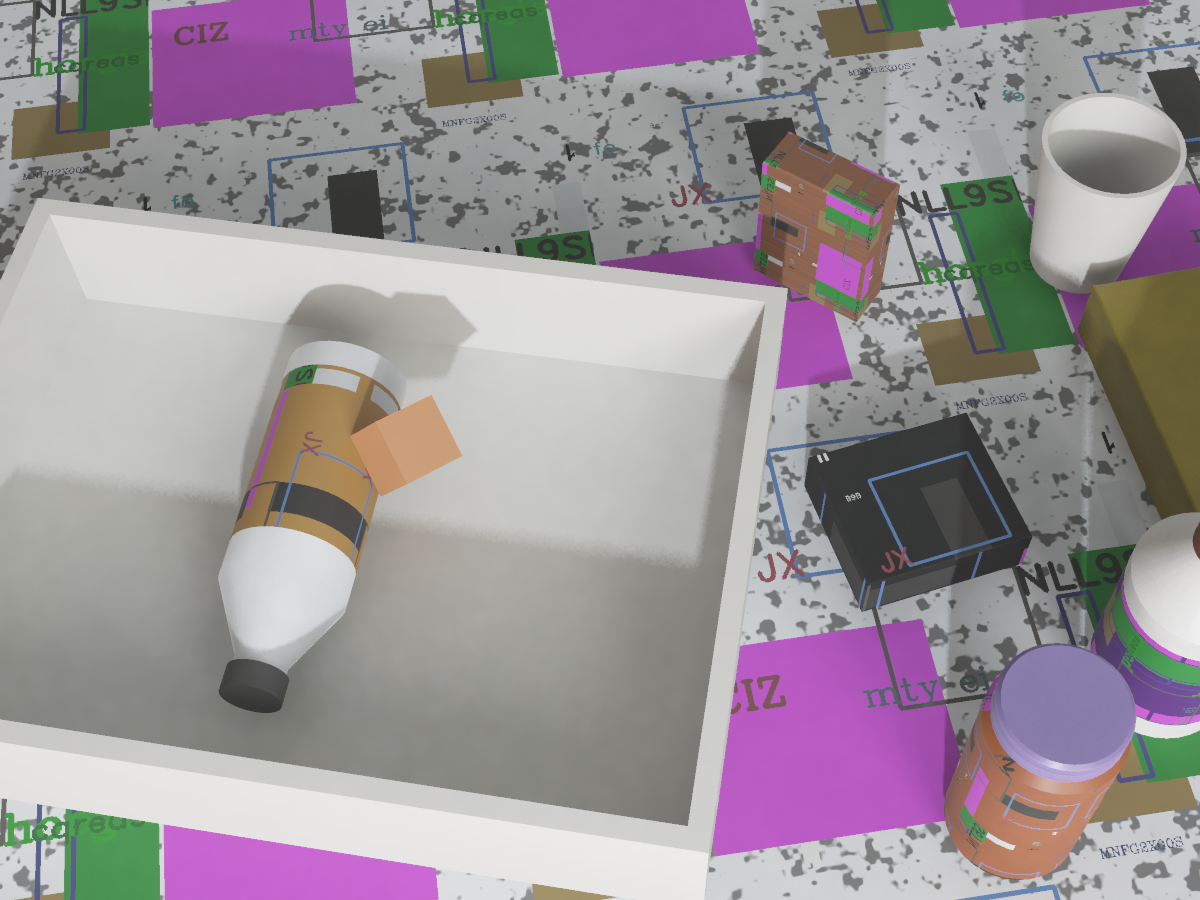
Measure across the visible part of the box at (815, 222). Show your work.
Actual size: about 7.5 cm
Edges: (760, 196), (886, 257)
Size in pixels = sqrt((886 - 760)^2 + (257 - 196)^2) = 140 px
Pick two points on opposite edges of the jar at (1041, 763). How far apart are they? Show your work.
Actual size: about 5.8 cm
Edges: (974, 723), (1101, 799)
Size in pixels = sqrt((1101 - 974)^2 + (799 - 723)^2) = 148 px
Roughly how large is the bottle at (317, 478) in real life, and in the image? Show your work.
Actual size: about 19.0 cm
Edges: (244, 709), (360, 347)
Size in pixels = sqrt((360 - 244)^2 + (709 - 347)^2) = 380 px
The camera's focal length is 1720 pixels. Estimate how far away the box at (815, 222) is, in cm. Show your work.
Distance from the camera = focal length * actual size / size in pixels = 1720 * 7.5 / 140 = 92.1 cm
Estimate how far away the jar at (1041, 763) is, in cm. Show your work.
Distance from the camera = focal length * actual size / size in pixels = 1720 * 5.8 / 148 = 67.4 cm
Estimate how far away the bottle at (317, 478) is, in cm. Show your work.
Distance from the camera = focal length * actual size / size in pixels = 1720 * 19.0 / 380 = 86.0 cm
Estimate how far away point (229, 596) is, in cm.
80.9
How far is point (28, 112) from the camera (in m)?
1.050
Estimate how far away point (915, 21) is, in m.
1.078
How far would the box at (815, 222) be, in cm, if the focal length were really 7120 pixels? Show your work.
Distance from the camera = focal length * actual size / size in pixels = 7120 * 7.5 / 140 = 381.4 cm
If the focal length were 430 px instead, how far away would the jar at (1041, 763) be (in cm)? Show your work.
Distance from the camera = focal length * actual size / size in pixels = 430 * 5.8 / 148 = 16.9 cm
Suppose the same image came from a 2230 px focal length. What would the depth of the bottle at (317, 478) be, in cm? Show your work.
Distance from the camera = focal length * actual size / size in pixels = 2230 * 19.0 / 380 = 111.5 cm
